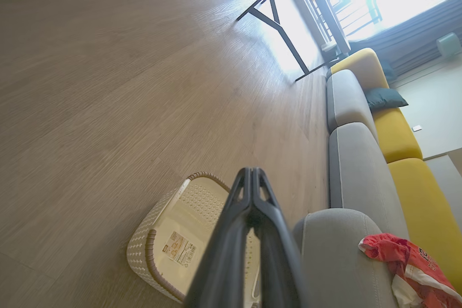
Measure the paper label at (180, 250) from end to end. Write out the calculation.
Actual span ~ 7.8 cm
Endpoints: (166, 241), (192, 258)
Apparent span = sqrt((192 - 166)**2 + (258 - 241)**2) = 31 px
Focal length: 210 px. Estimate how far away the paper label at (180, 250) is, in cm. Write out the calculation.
Depth = focal length * actual span / apparent span = 210 * 7.8 / 31 = 52.8 cm
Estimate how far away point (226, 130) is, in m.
0.825
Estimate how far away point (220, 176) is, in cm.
71.3
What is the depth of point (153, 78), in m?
0.643
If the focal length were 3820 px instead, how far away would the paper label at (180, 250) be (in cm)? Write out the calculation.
Depth = focal length * actual span / apparent span = 3820 * 7.8 / 31 = 961.2 cm
